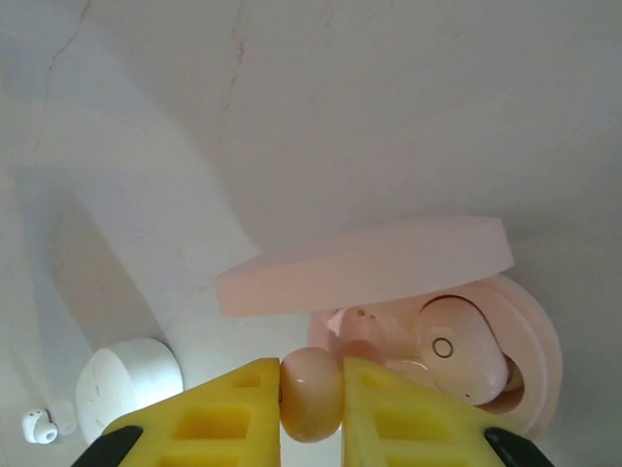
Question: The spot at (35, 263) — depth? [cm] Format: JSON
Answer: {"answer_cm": 27.6}

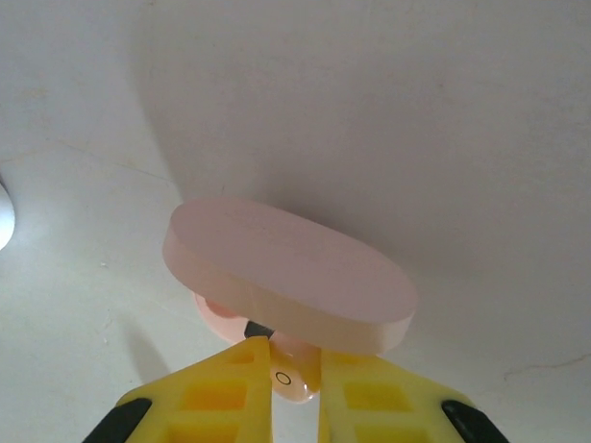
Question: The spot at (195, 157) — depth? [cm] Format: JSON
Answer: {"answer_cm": 12.3}

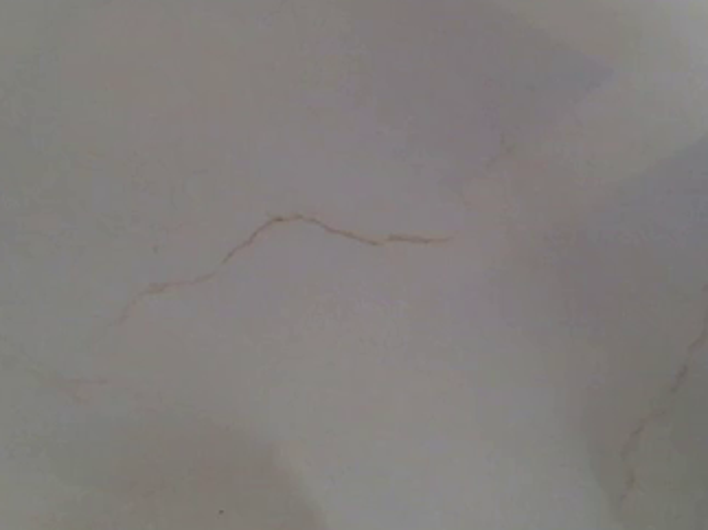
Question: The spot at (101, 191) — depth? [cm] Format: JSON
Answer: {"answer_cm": 24.1}

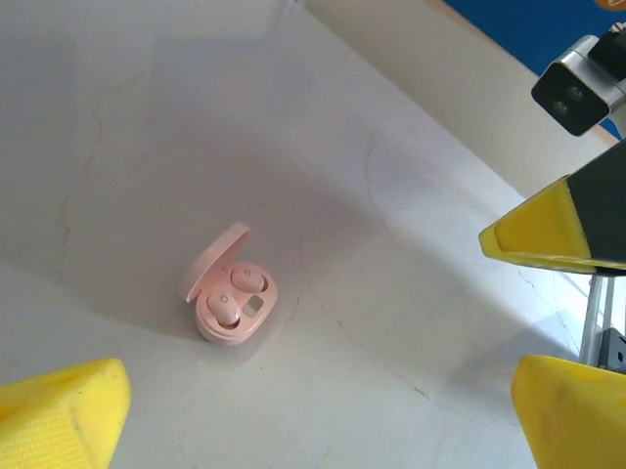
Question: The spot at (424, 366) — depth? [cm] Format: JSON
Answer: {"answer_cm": 29.0}

